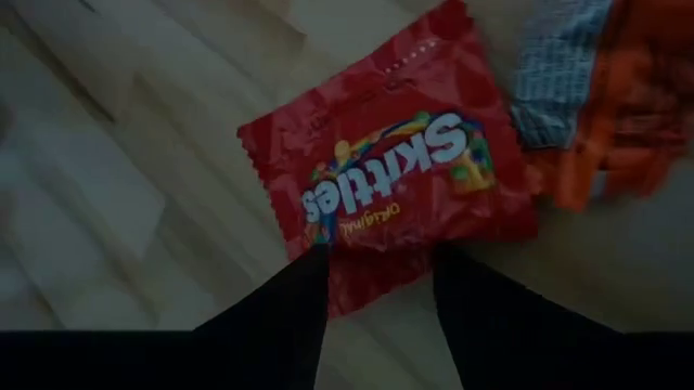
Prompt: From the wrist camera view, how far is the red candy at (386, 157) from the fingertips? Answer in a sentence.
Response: The straight-line distance between the gripper tips and the red candy at (386, 157) is 0.035 m.

